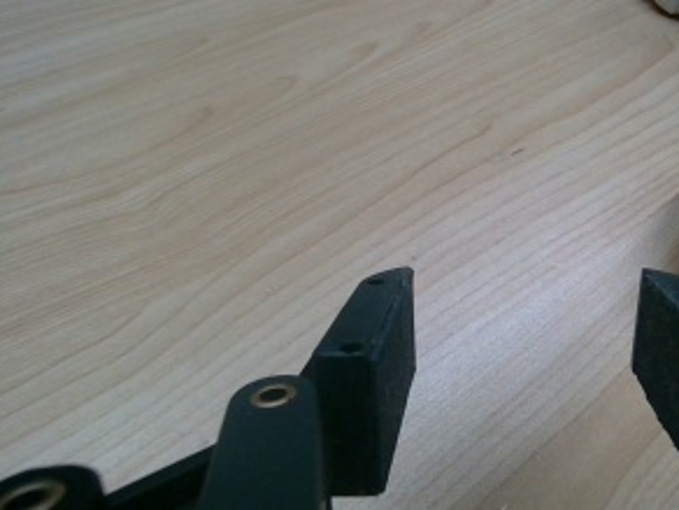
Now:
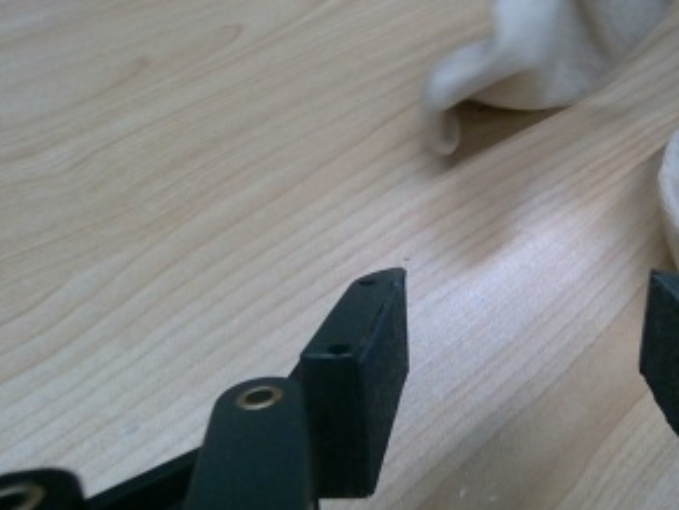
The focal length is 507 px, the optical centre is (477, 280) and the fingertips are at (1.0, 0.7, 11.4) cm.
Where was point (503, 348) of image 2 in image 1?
[538, 375]
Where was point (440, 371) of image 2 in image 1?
[480, 396]
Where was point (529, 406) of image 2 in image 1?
[562, 430]
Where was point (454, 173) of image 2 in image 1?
[490, 213]
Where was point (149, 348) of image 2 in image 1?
[218, 370]
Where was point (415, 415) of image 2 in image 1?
[457, 436]
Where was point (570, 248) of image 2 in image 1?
[599, 283]
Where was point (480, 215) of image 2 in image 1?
[515, 252]
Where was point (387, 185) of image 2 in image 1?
[429, 223]
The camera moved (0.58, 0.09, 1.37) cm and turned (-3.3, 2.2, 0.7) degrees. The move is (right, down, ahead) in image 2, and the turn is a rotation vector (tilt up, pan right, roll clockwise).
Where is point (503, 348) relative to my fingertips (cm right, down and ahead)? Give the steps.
In image 1: (538, 375)
Lens distortion: small
With the camera's turn undone = (538, 375) rotated by (3.3, -2.2, -0.7) degrees = (519, 344)
Shift in x = 519 - 503 = 16 px
Pixels from centre = 519 - 477 = 42 px
Depth = (focal length * move right - pixels from centre * move ahead) / shift = (507 * 0.58 - 42 * 1.37) / 16 = (294.06 - 57.54) / 16 = 236.52 / 16 = 14.8 cm
Right of the camera = (x - centre x) * depth / focal length = (503 - 477) * 14.8 / 507 = 0.8 cm
Down from the camera = (y - centre y) * depth / focal length = (348 - 280) * 14.8 / 507 = 2.0 cm
Offset = (right, down, depth) - fingertips = (0.8, 2.0, 14.8) - (1.0, 0.7, 11.4) = (-0.2, 1.3, 3.4) cm
If I closed now, would that point be between the fingertips? no
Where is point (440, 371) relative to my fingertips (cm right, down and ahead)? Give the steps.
In image 1: (480, 396)
Lens distortion: small
With the camera's turn undone = (480, 396) rotated by (3.3, -2.2, -0.7) degrees = (462, 366)
Shift in x = 462 - 440 = 22 px
Pixels from centre = 462 - 477 = -15 px
Depth = (focal length * move right - pixels from centre * move ahead) / shift = (507 * 0.58 - (-15) * 1.37) / 22 = (294.06 - (-20.55)) / 22 = 314.61 / 22 = 14.3 cm
Right of the camera = (x - centre x) * depth / focal length = (440 - 477) * 14.3 / 507 = -1.0 cm
Down from the camera = (y - centre y) * depth / focal length = (371 - 280) * 14.3 / 507 = 2.6 cm
Offset = (right, down, depth) - fingertips = (-1.0, 2.6, 14.3) - (1.0, 0.7, 11.4) = (-2.0, 1.9, 2.9) cm
If I closed now, would that point be between the fingertips? no
